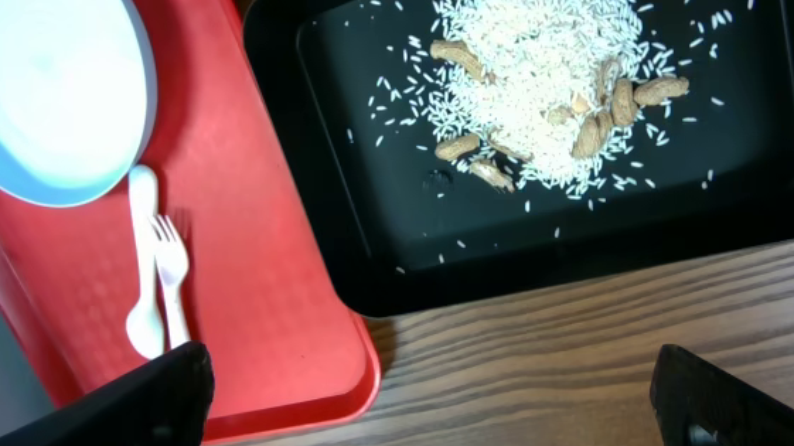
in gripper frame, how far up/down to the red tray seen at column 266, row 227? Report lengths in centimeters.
Go 7.4cm down.
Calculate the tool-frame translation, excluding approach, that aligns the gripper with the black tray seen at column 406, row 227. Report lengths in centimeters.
Move the gripper 1.7cm left and 6.5cm down.
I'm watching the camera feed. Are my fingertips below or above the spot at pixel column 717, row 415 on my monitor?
In the picture, the fingertips are above the spot at pixel column 717, row 415.
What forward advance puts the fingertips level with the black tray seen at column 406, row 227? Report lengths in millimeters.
Approximately 181mm.
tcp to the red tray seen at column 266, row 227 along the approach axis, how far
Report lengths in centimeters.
Roughly 19.8cm.
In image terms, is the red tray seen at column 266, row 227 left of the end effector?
Yes.
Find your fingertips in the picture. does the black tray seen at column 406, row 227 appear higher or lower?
The black tray seen at column 406, row 227 is higher in the picture.
